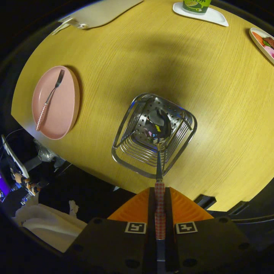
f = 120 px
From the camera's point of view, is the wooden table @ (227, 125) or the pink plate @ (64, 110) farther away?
the pink plate
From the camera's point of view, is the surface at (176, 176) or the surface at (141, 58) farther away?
the surface at (176, 176)
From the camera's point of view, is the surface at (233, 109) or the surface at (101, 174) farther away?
the surface at (101, 174)
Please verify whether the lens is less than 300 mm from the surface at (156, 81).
yes
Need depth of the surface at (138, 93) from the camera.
218 mm
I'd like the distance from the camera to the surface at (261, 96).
145 mm
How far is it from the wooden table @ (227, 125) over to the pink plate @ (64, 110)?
361 mm
